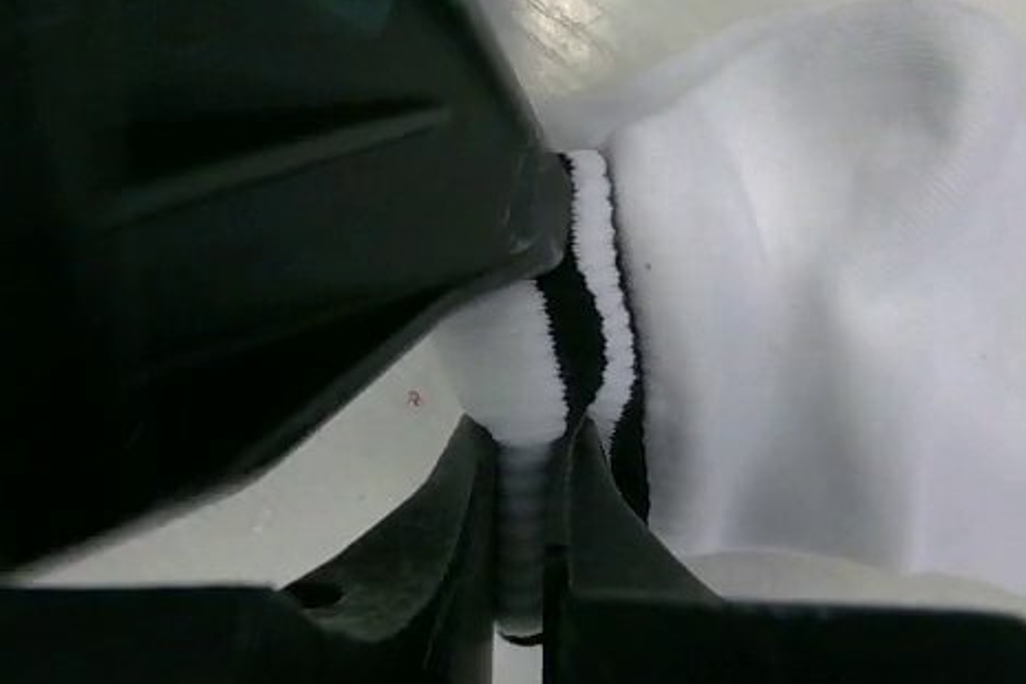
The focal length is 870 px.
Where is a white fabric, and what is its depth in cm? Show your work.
Location: (945, 345)
Edges: (896, 1), (896, 568)
Apparent span = 568 − 1 = 567 px
Physical span ≈ 9.9 cm
Depth = focal length × physical span ÷ apparent span = 870 × 9.9 ÷ 567 = 15.2 cm
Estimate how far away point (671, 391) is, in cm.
15.1
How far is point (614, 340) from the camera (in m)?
0.145
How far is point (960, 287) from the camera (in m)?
0.152
